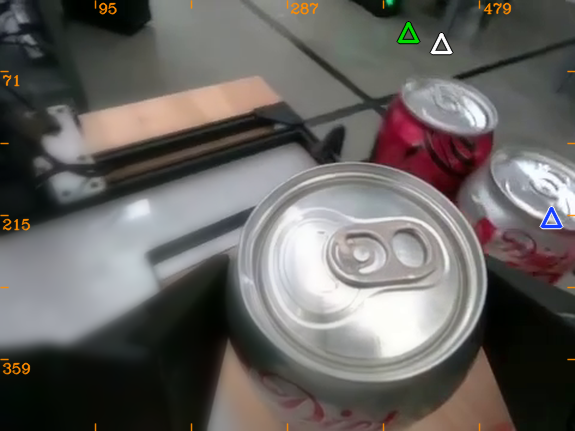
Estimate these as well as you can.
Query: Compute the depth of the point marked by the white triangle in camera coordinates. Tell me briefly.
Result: Approximately 2.8 m.
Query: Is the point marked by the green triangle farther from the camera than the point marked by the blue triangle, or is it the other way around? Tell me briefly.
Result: Looks like the point marked by the green triangle.
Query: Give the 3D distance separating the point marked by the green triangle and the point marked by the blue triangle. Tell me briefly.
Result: Approximately 3.2 m.
